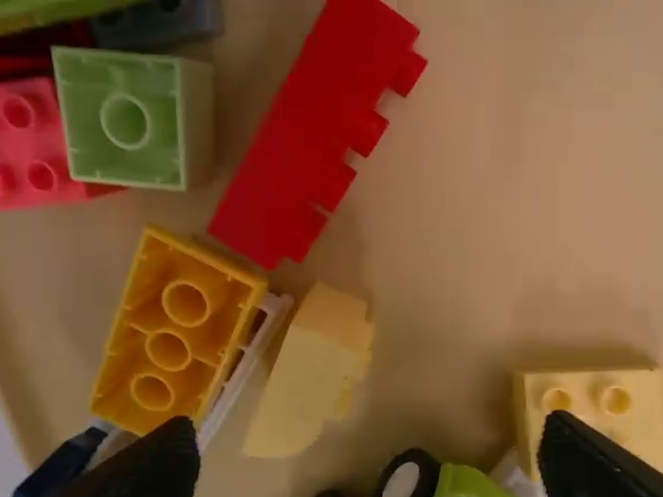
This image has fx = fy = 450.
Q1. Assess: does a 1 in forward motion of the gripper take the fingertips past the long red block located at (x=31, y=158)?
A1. no

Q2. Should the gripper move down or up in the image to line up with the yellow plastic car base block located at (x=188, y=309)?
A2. up

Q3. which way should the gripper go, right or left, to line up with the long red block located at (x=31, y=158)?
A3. left

